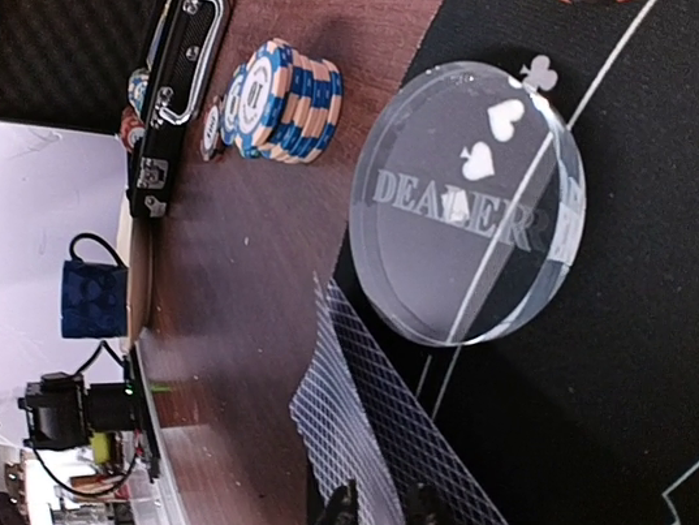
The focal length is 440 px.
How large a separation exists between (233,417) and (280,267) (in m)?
0.096

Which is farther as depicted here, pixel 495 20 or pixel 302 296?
pixel 302 296

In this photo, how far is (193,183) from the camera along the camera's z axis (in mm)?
299

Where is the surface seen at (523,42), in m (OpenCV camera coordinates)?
(0.036, -0.047, 0.080)

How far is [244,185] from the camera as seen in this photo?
213mm

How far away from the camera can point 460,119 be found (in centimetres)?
8.6

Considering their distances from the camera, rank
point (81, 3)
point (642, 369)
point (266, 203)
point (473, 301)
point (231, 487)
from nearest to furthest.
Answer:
point (642, 369)
point (473, 301)
point (266, 203)
point (231, 487)
point (81, 3)

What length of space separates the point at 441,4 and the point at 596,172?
6.4cm

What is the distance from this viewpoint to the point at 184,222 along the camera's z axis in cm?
31.5

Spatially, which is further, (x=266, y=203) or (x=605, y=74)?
(x=266, y=203)

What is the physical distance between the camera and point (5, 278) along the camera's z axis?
52.5 centimetres

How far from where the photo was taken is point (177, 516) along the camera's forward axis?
36.5 centimetres

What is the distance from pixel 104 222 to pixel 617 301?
647 mm

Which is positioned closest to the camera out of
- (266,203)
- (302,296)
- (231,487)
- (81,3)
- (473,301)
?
(473,301)

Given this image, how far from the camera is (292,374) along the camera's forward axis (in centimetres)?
16.2

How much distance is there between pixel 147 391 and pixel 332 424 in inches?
16.23

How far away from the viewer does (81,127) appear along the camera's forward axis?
0.465 meters

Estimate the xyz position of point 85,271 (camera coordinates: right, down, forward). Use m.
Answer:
(-0.289, 0.009, 0.425)

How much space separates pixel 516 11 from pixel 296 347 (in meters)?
0.130

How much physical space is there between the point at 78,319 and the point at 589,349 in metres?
0.478

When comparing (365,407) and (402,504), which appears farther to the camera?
(365,407)

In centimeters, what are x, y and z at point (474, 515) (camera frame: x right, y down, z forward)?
(2.6, 5.5, 8.3)

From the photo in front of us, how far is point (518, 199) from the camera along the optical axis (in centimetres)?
7.5
